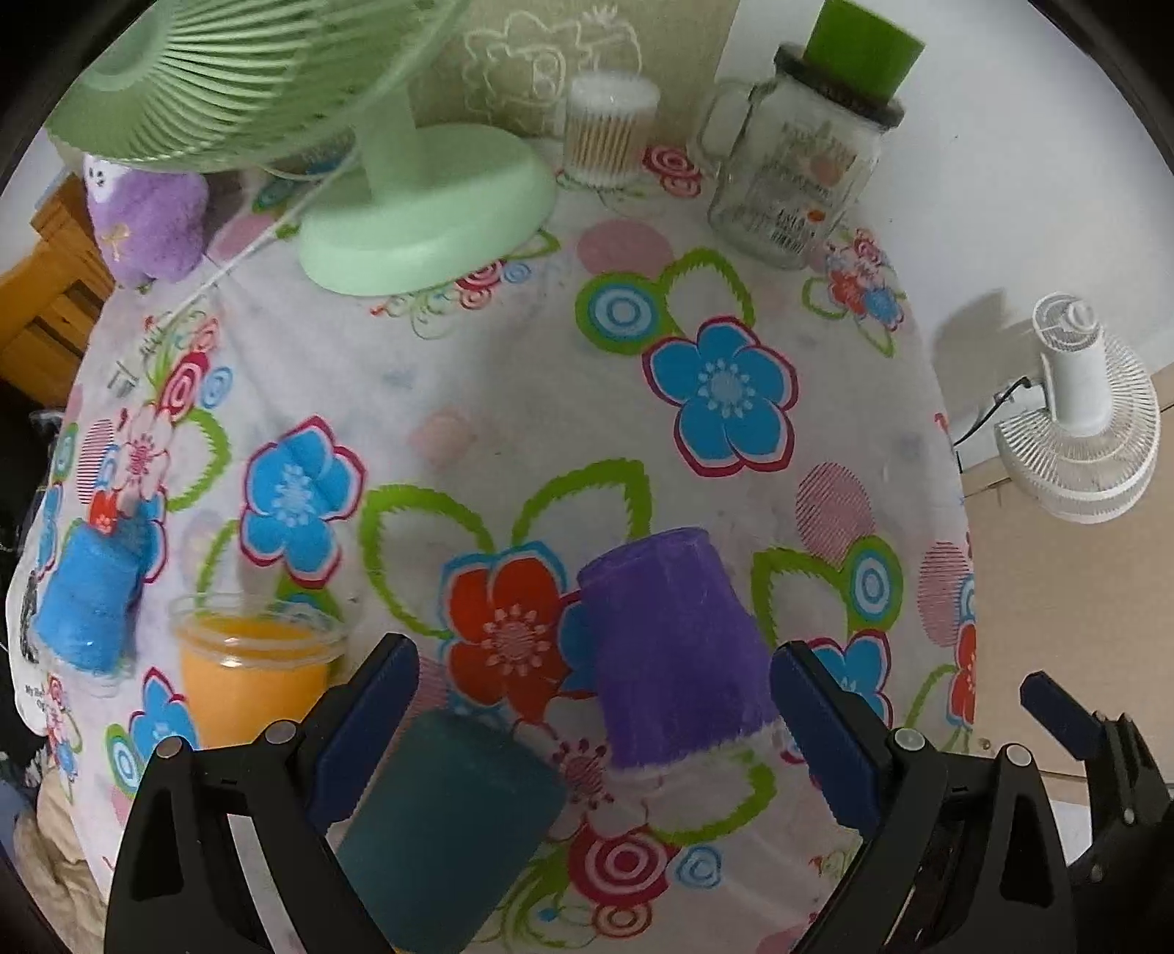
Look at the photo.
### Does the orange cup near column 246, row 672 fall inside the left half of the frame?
Yes

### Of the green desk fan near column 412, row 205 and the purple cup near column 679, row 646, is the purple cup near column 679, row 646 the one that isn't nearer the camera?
No

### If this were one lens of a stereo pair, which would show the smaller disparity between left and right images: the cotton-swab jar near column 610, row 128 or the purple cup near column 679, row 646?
The cotton-swab jar

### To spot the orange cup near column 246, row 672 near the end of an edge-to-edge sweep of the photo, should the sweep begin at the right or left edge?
Right

